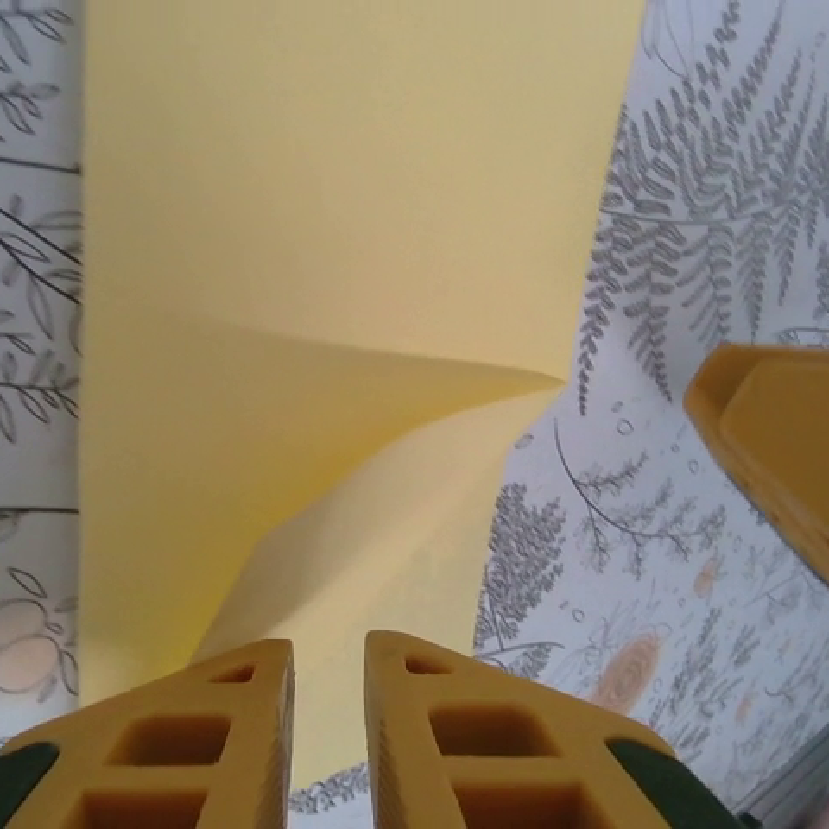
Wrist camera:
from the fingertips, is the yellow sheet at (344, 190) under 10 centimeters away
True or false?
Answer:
True.
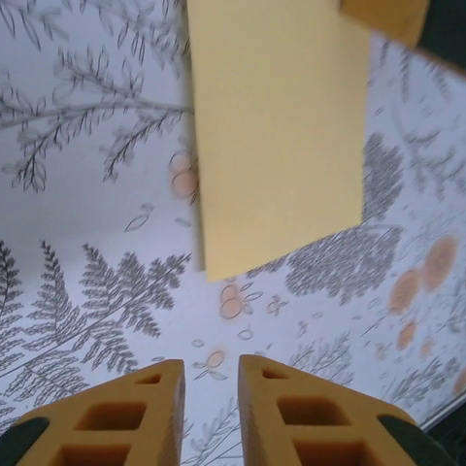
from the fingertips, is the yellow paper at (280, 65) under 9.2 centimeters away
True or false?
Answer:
False.
